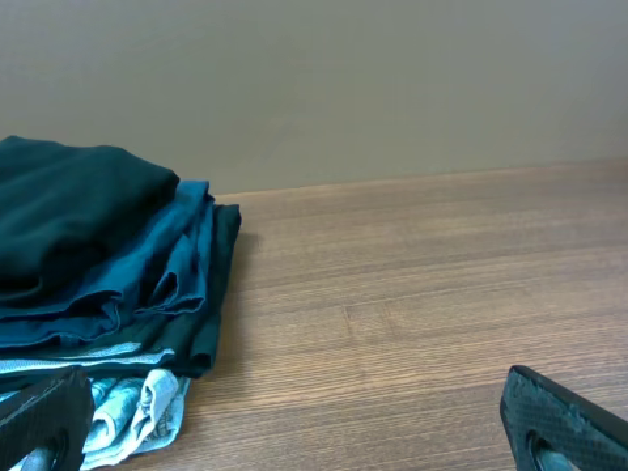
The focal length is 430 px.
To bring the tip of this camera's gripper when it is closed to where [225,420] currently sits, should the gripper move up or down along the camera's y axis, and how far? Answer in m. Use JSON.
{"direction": "down", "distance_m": 0.091}

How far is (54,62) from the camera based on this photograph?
0.481 meters

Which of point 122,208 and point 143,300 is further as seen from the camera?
point 122,208

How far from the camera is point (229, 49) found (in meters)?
0.505

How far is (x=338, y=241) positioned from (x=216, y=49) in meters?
0.271

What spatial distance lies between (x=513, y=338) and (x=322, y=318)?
0.507 ft

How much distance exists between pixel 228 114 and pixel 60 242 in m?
0.322

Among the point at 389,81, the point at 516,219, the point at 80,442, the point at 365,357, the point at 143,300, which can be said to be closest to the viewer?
the point at 80,442

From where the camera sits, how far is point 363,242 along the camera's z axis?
1.560 ft

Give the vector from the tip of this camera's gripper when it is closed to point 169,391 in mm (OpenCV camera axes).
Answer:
(-88, 66, 171)

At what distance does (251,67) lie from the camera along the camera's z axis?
520 mm

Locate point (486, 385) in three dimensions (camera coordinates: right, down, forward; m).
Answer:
(0.122, 0.106, 0.304)

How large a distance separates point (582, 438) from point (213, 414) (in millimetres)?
262

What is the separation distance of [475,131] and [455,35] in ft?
0.450

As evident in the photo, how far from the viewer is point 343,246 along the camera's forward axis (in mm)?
471

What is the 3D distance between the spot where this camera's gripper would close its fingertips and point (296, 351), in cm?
25.0

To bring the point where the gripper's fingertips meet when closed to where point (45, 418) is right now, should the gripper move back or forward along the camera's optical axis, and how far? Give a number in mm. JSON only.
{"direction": "back", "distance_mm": 19}

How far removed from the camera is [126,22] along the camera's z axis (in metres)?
0.472

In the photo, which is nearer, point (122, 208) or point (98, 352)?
point (98, 352)

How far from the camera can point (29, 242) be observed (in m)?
0.265

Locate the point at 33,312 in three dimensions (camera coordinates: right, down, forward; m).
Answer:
(-0.179, 0.049, 0.263)

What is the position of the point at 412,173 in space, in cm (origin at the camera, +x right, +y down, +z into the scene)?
(14.6, -9.2, 63.4)

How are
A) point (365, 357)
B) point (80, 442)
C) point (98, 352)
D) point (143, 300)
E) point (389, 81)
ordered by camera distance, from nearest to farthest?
1. point (80, 442)
2. point (98, 352)
3. point (143, 300)
4. point (365, 357)
5. point (389, 81)

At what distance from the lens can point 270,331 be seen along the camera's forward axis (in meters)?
0.359

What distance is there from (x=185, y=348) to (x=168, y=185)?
0.174m

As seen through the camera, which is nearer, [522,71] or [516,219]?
[516,219]

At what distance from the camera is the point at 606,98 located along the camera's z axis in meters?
0.616
